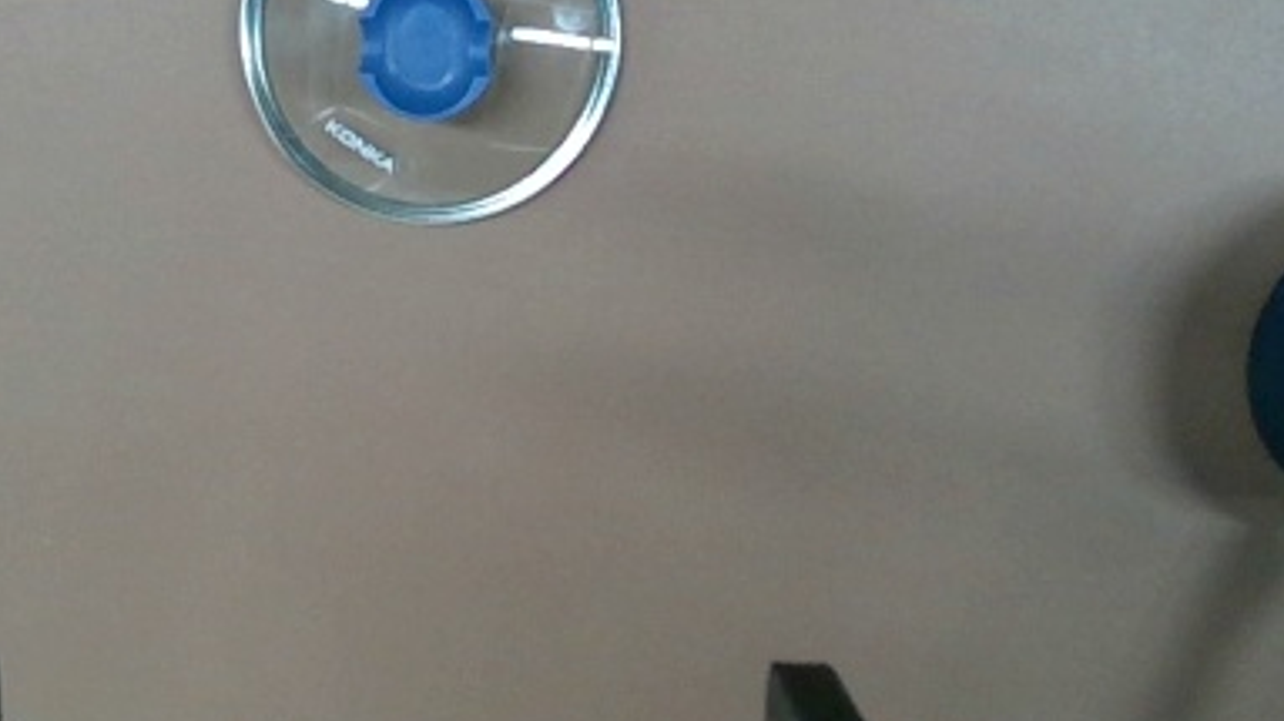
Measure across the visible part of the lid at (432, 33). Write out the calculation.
Actual span ≈ 17.0 cm
Opposite edges: (243, 33), (618, 33)
Apparent span = 618 − 243 = 375 px
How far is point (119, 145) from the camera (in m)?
0.608
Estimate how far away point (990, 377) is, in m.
0.625
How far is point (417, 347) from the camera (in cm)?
62.6
